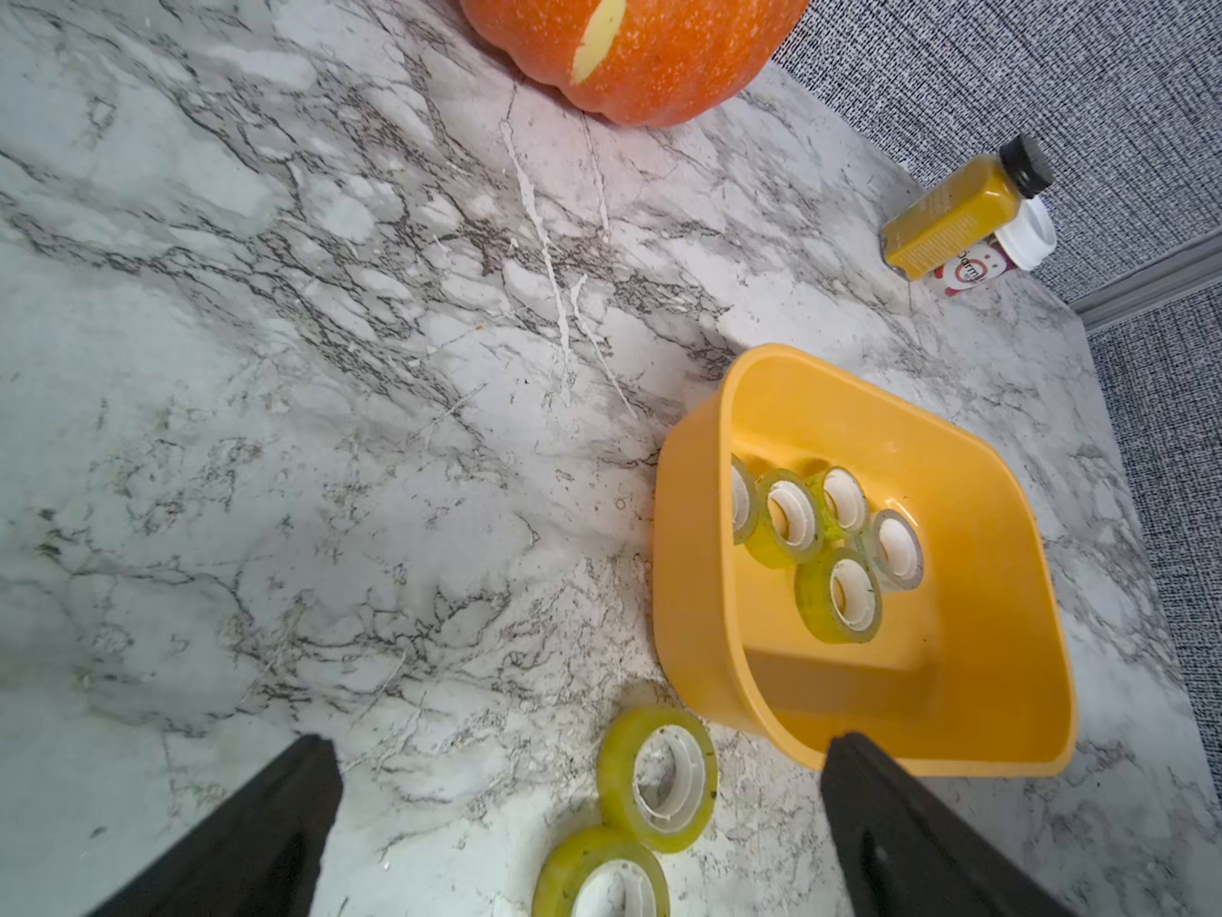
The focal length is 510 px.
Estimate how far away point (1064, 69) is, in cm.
44.3
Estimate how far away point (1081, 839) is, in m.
0.34
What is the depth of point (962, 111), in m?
0.48
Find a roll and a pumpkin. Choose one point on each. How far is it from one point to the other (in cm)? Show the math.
Roll: at (665, 823), depth ≈ 19.6 cm
Pumpkin: at (644, 62), depth ≈ 24.1 cm
Offset in the image plane ≈ 30.5 cm
Depth offset = 24.1 − 19.6 = 4.5 cm
Straight-line distance = √(offset in the image plane² + depth offset²) = √(30.5² + 4.5²) = 30.8 cm
